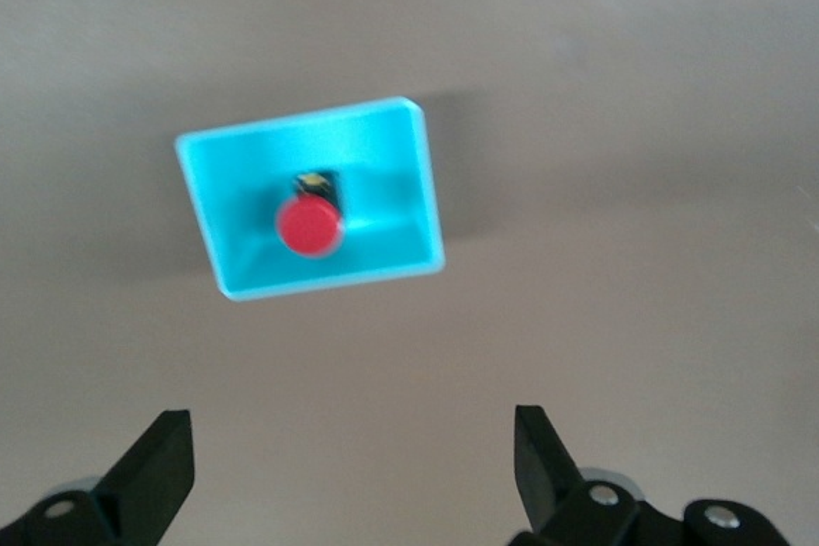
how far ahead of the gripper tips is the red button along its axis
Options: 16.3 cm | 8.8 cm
16.3 cm
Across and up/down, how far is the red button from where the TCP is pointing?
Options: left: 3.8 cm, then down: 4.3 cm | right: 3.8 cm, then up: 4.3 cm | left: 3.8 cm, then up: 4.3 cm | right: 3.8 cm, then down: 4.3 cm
left: 3.8 cm, then up: 4.3 cm
